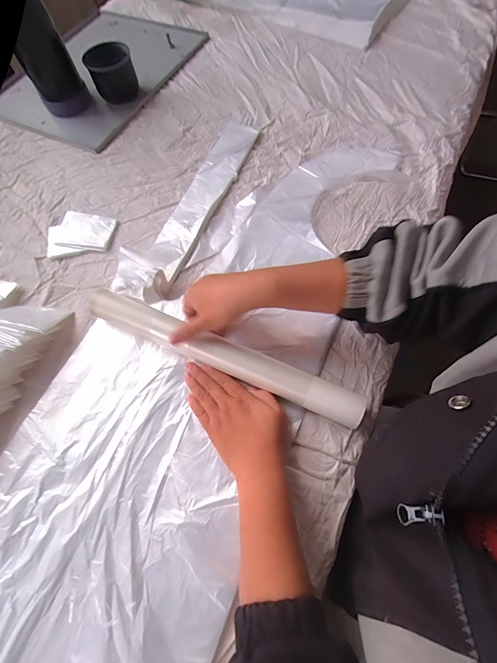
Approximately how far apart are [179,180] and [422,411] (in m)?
0.522

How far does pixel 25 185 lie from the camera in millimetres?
550

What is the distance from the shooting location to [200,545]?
31.1cm

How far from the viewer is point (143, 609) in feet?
0.958

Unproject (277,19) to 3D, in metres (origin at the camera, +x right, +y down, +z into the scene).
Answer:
(0.066, -0.722, 0.697)

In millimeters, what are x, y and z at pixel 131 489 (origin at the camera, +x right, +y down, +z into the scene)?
(-131, 176, 336)

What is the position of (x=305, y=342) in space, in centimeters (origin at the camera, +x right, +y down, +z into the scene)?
(7.4, 1.4, 39.2)

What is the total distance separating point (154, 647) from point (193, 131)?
74.2 cm

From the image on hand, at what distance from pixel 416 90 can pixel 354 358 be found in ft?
1.859

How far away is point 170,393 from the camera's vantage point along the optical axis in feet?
1.254

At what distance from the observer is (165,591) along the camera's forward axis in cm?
29.7

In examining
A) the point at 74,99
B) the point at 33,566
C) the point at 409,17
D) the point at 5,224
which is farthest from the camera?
the point at 409,17

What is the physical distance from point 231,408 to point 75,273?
32.9 cm

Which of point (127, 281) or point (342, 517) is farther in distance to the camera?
point (127, 281)

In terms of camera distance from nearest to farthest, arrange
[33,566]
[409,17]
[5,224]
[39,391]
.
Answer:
[33,566]
[39,391]
[5,224]
[409,17]

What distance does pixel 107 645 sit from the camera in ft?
0.919

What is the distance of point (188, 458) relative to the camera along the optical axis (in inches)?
13.60

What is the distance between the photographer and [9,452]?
0.357m

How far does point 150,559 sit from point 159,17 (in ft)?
3.641

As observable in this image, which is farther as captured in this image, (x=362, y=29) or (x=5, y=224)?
(x=362, y=29)

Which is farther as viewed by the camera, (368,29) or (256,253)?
(368,29)

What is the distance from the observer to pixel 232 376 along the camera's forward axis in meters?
0.368

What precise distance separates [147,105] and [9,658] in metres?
0.841
